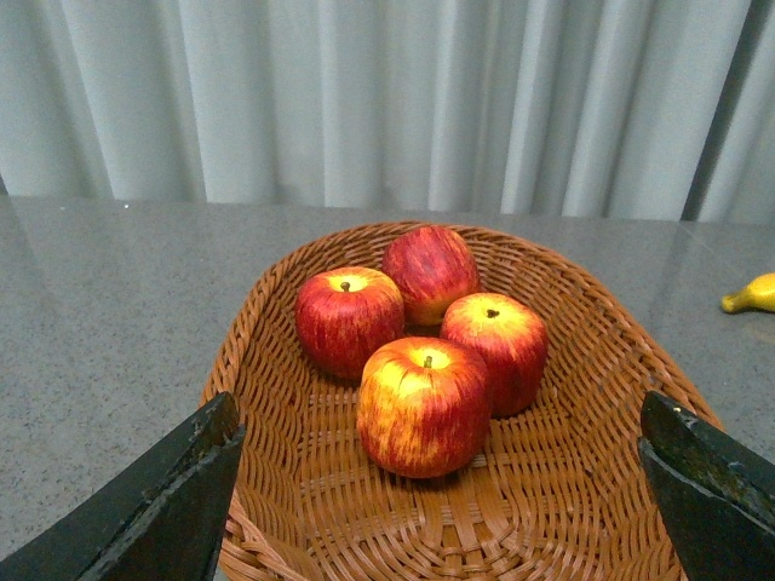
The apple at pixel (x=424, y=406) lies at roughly 23 centimeters from the camera.
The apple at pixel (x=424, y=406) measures 7 centimeters across.
